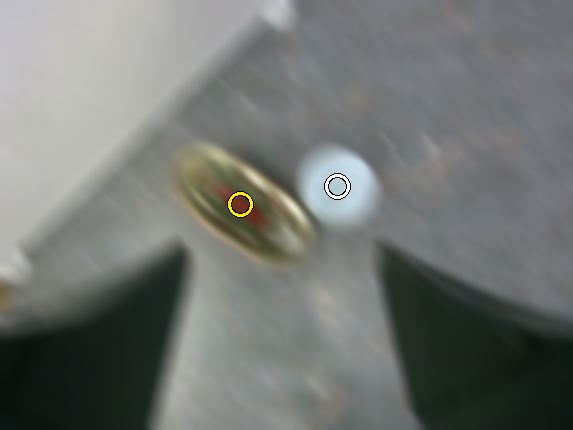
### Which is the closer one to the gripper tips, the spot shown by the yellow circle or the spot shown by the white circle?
spot shown by the white circle

